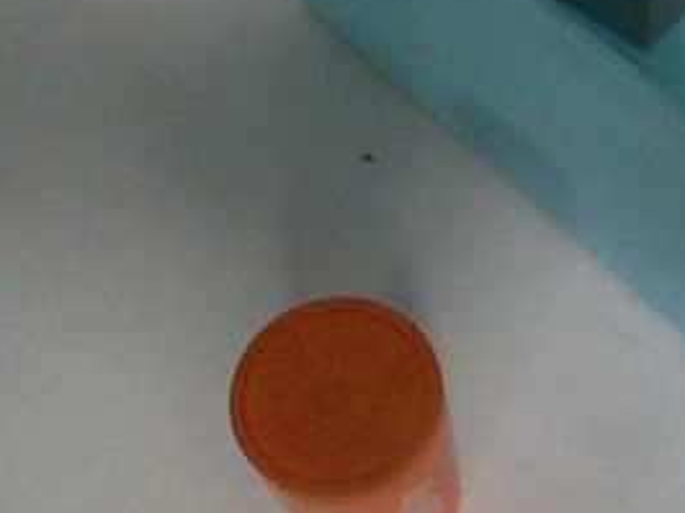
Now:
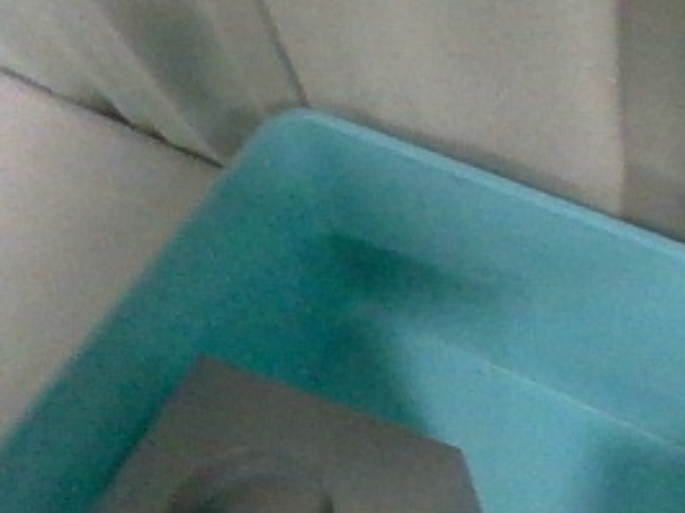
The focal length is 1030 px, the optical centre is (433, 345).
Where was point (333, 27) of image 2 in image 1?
out of view
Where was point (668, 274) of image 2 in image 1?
out of view
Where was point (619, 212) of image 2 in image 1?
out of view
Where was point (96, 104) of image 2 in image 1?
out of view
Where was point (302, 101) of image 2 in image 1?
out of view
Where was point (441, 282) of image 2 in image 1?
out of view
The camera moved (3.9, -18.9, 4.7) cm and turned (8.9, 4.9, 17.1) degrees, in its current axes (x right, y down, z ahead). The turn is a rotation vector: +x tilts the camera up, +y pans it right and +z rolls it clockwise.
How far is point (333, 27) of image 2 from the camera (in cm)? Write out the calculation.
Same point in image 1: out of view, so can't triangulate
Depth by eye: about 28.0 cm
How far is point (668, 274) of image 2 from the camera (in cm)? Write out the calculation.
Same point in image 1: out of view, so can't triangulate
Depth by eye: about 27.5 cm
